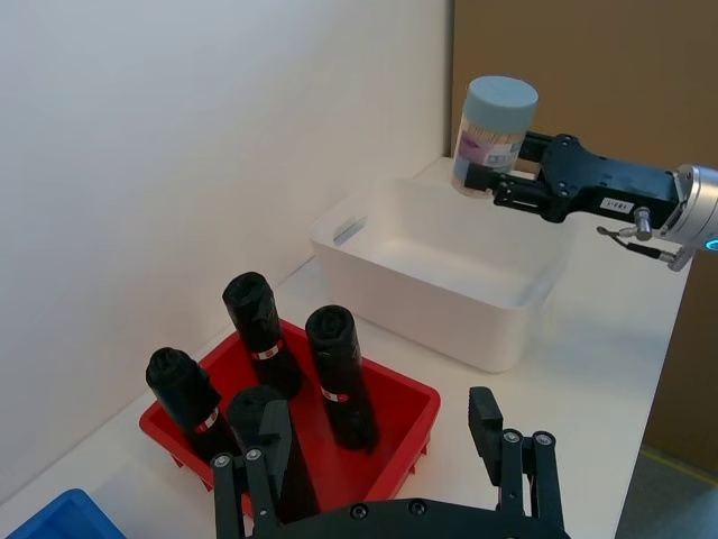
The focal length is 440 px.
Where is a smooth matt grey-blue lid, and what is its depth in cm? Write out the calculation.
Position in the image: (499, 103)
Edge pixels: (467, 95), (532, 112)
Apparent span = sqrt((532 - 467)**2 + (112 - 95)**2) = 67 px
Actual span ~ 4.8 cm
Distance = focal length * actual span / apparent span = 440 * 4.8 / 67 = 31.5 cm
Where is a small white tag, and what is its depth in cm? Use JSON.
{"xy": [622, 207], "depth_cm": 32.6}
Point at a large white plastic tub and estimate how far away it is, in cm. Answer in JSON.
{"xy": [452, 270], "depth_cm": 66.3}
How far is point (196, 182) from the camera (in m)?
0.517
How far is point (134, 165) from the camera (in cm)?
45.1
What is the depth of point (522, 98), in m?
0.317
